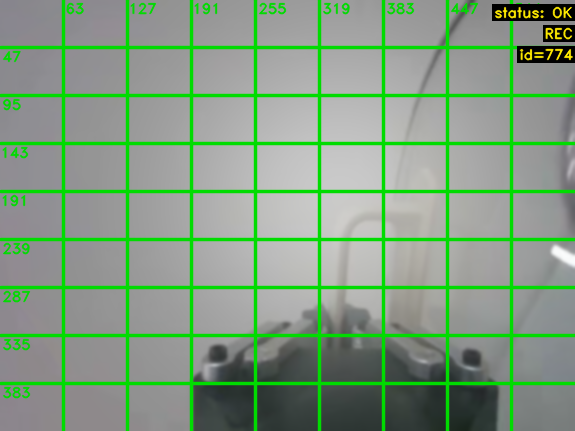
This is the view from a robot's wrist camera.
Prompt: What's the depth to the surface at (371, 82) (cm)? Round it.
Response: roughly 50 cm

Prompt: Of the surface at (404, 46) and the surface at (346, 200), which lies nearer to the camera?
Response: the surface at (404, 46)

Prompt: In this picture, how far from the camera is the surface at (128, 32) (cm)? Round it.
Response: roughly 53 cm

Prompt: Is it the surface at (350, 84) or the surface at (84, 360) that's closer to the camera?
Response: the surface at (350, 84)

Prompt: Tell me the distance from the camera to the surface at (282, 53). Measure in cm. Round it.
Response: roughly 51 cm

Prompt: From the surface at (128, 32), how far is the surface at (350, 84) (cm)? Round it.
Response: roughly 31 cm

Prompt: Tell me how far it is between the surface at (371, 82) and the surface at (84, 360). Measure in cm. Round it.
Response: roughly 70 cm

